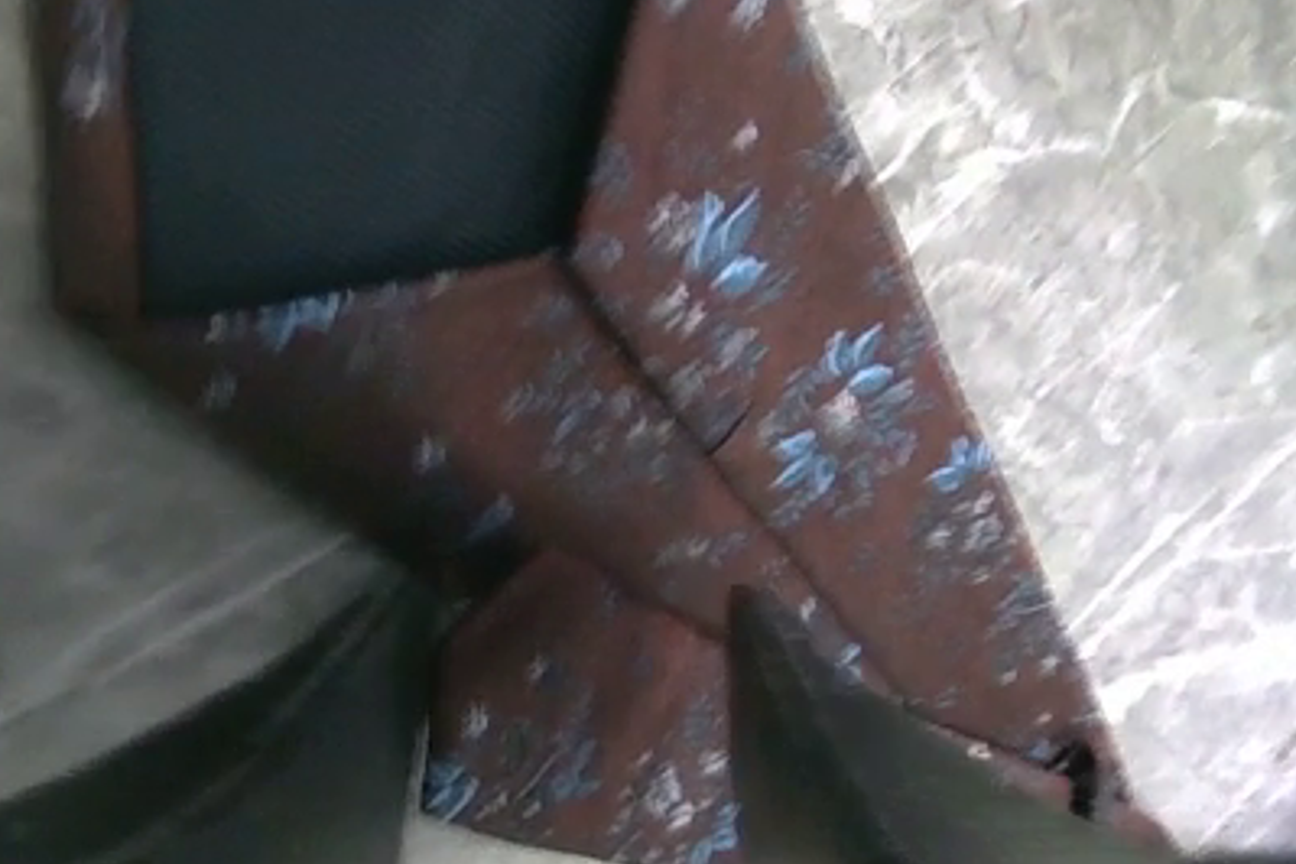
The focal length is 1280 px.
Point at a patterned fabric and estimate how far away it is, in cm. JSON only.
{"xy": [680, 407], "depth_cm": 15.2}
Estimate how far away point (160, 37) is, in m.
0.105
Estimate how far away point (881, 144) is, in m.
0.166
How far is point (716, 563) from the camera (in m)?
0.165
